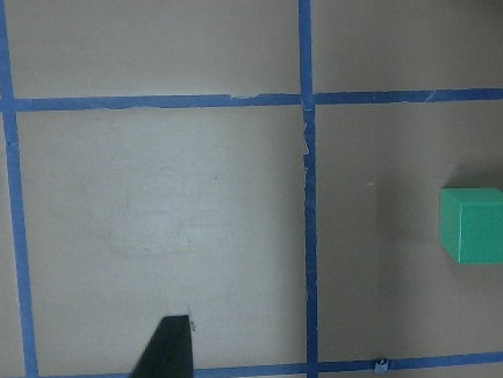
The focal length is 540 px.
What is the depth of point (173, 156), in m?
0.444
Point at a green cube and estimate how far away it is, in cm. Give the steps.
Pixel: (481, 219)
Endpoints: (480, 189), (480, 263)
Size in pixels = 263 - 189 = 74 px
Actual size ≈ 6.1 cm
Distance from the camera = focal length × actual size / size in pixels = 540 × 6.1 / 74 = 44.5 cm
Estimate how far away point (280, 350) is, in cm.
47.4
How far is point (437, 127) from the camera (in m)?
0.456
